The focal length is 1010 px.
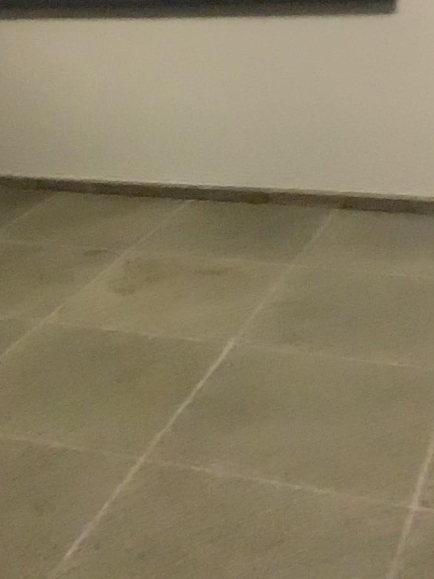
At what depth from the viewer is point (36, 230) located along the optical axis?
425 cm

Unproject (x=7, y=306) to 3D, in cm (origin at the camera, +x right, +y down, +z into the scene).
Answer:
(-74, 6, 353)

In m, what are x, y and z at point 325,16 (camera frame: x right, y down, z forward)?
(0.44, -1.12, 4.10)

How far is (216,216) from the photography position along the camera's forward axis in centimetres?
432

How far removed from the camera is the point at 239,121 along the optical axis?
4.39 metres

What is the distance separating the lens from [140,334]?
3.25m

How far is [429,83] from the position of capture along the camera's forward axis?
13.3 ft

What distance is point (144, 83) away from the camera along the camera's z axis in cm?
447

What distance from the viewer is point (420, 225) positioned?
409cm

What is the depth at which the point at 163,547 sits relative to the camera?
224 cm

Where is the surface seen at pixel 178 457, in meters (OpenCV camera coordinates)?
(-0.10, 0.43, 2.58)

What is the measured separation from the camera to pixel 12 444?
267cm
